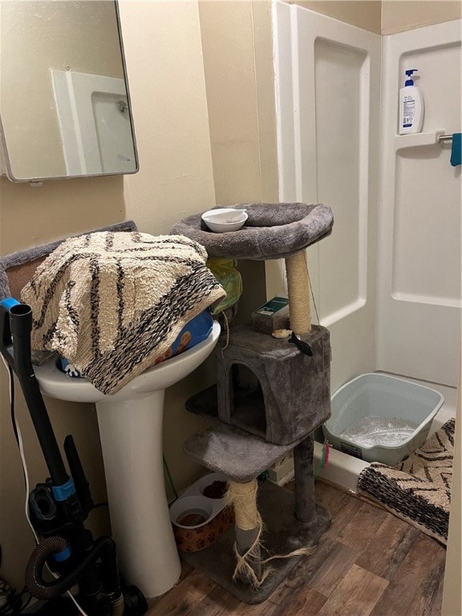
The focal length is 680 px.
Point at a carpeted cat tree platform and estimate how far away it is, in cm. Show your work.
Location: (264, 408)
Edge pixels: (254, 601), (273, 206)
Span in pixels = sqrt((273 - 254)^2 + (601 - 206)^2) = 395 px
True span ≈ 92.0 cm
Distance = focal length * true span / span in pixels = 680 * 92.0 / 395 = 158.4 cm
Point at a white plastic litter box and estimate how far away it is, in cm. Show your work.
Location: (380, 418)
Edge pixels: (322, 429), (441, 405)
Span in pixels = sqrt((441 - 322)^2 + (429 - 405)^2) = 121 px
True span ≈ 37.9 cm
Distance = focal length * true span / span in pixels = 680 * 37.9 / 121 = 213.0 cm
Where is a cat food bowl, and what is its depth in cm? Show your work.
Location: (201, 513)
Edge pixels: (184, 551), (220, 473)
Span in pixels = sqrt((220 - 184)^2 + (551 - 473)^2) = 86 px
True span ≈ 22.3 cm
Distance = focal length * true span / span in pixels = 680 * 22.3 / 86 = 176.3 cm
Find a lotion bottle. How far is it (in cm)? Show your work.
Location: (411, 106)
Edge pixels: (411, 69), (411, 131)
Span in pixels = 131 - 69 = 62 px
True span ≈ 18.4 cm
Distance = focal length * true span / span in pixels = 680 * 18.4 / 62 = 201.8 cm
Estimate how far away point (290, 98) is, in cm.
170.8
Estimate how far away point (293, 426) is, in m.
1.55
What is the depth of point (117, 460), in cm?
149.4
